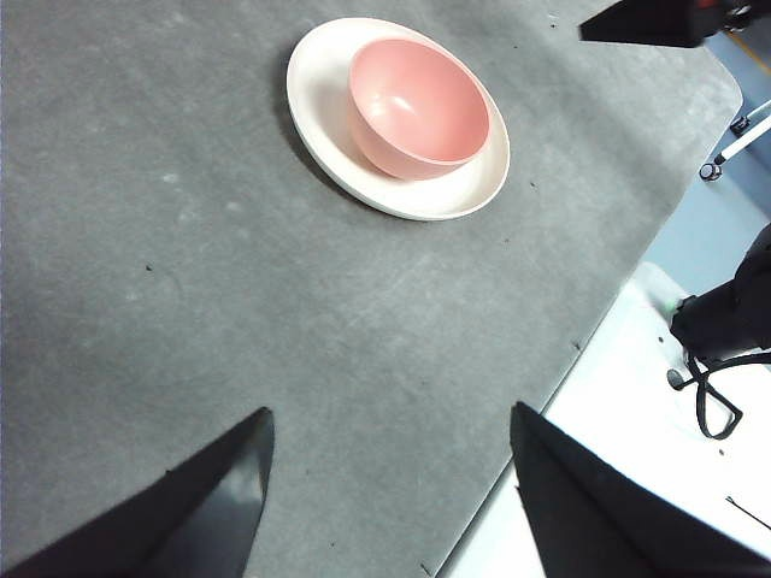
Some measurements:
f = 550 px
Question: What's the hand-relative offset to the bowl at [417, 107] (cm)?
Answer: 1.9 cm to the right, 5.3 cm up and 40.0 cm forward, relative to the hand.

Question: Would you need to slide right to line up with the plate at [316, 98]? (yes/no)
Answer: no

Question: How far does the arm still need to advance before the fingertips are even with the plate (cm)?
Answer: It's 37.2 cm.

